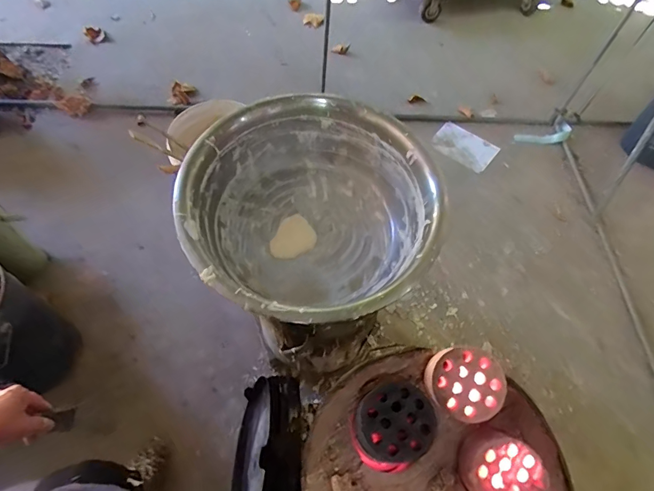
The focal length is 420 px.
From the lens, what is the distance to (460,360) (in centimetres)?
59.2

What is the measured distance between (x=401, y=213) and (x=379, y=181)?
0.122 metres

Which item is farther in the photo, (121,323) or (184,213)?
(121,323)

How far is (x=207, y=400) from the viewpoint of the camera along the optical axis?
4.535ft

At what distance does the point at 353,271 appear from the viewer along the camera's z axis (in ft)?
3.237

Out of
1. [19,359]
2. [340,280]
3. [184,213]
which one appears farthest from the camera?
[19,359]

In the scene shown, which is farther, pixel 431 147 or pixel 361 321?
pixel 431 147

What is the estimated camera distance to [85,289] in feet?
5.041

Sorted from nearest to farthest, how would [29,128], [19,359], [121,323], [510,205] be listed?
1. [19,359]
2. [121,323]
3. [510,205]
4. [29,128]

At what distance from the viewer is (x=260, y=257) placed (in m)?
1.008

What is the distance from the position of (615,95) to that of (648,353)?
4.177 feet

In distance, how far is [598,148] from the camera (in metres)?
2.170

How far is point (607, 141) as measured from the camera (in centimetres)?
217.3

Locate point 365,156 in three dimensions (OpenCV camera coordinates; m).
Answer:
(0.101, -0.235, 1.100)

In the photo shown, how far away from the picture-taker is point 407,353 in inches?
26.08

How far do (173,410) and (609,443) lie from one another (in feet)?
4.496

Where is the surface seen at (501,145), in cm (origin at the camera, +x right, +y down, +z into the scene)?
(89.2, -51.1, 212.5)

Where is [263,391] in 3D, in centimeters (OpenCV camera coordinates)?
(-18.9, 43.7, 124.3)

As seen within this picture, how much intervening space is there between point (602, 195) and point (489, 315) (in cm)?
84.0

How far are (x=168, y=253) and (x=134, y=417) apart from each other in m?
0.627

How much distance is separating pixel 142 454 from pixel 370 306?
0.924m

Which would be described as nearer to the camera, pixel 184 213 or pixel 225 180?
pixel 184 213

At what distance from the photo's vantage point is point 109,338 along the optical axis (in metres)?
1.464
